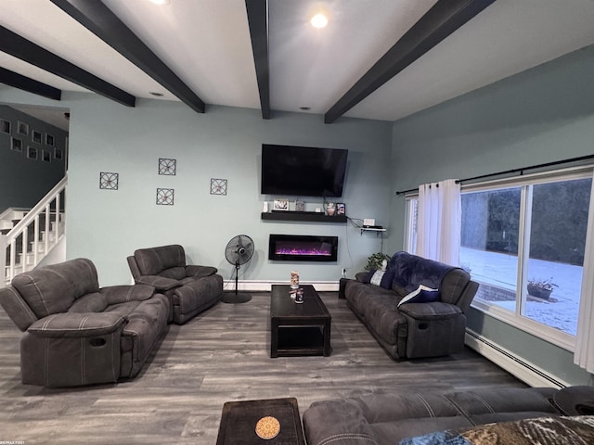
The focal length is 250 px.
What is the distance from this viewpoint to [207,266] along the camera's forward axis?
418 centimetres

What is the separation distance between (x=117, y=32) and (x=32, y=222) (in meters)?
4.60

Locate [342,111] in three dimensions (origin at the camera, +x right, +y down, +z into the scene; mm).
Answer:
(717, -1731, 3869)

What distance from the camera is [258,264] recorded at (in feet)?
14.9

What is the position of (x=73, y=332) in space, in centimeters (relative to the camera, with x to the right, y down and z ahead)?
(-170, 84, 189)

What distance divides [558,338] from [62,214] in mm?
7410

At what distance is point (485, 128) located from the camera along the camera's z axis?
2.86 m

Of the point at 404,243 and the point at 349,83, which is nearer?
the point at 349,83

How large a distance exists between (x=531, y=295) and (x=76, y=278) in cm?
449

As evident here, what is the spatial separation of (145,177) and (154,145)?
576 mm

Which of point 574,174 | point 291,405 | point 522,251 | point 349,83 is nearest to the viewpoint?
point 291,405

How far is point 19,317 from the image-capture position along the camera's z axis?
1.89 metres

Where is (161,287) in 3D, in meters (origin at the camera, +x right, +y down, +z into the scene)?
(-1.63, 0.79, 2.99)

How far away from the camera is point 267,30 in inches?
83.8

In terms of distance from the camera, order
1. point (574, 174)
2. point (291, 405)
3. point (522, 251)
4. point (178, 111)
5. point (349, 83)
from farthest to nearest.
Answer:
point (178, 111) > point (349, 83) > point (522, 251) > point (574, 174) > point (291, 405)

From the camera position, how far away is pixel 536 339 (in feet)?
7.48

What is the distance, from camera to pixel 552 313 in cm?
233

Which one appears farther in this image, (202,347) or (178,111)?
(178,111)

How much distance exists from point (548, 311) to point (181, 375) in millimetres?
3464

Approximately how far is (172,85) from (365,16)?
2.45 m

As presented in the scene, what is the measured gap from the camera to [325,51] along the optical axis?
2545 millimetres

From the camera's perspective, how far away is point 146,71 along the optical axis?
280cm
